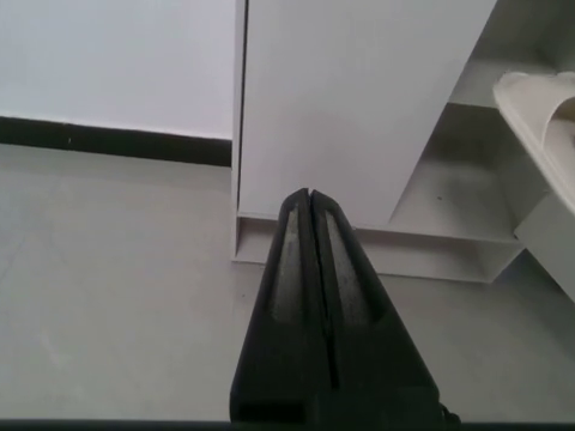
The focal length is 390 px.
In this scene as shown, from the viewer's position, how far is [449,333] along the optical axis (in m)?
0.494

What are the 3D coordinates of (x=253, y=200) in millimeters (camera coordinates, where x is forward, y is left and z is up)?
(415, 37, 16)

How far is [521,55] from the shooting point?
0.453 metres

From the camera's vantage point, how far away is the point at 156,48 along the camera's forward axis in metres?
0.486

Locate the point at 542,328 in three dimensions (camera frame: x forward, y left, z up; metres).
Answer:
(0.517, -0.335, -0.149)

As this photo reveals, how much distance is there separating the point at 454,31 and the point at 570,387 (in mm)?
445

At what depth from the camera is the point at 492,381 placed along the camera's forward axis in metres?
0.463

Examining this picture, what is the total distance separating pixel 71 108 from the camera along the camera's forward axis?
0.541 metres

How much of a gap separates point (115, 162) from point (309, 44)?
40.0cm

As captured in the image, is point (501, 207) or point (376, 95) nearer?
point (376, 95)

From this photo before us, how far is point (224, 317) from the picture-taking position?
463mm

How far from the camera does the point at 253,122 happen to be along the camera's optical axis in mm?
344

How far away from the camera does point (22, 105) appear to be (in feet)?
1.762

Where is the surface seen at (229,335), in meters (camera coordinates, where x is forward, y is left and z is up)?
(0.450, 0.068, -0.139)

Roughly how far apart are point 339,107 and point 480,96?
5.99 inches

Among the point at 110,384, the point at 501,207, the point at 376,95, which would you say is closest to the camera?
the point at 376,95

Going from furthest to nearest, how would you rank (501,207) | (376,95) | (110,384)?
(501,207) → (110,384) → (376,95)

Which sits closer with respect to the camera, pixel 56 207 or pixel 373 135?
pixel 373 135

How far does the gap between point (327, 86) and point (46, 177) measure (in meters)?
0.444

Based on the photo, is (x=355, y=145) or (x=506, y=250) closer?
(x=355, y=145)

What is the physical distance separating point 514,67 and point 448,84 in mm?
173

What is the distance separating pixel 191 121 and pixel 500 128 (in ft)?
1.386

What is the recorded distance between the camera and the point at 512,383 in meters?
0.464
